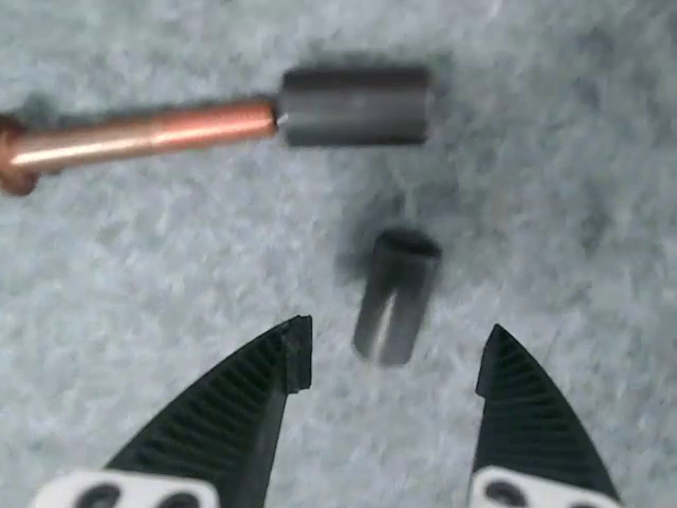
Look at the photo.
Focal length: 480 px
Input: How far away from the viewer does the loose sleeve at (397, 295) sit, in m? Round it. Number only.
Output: 0.13
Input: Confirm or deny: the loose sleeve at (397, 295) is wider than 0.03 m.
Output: no
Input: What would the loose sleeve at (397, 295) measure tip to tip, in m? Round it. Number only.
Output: 0.04
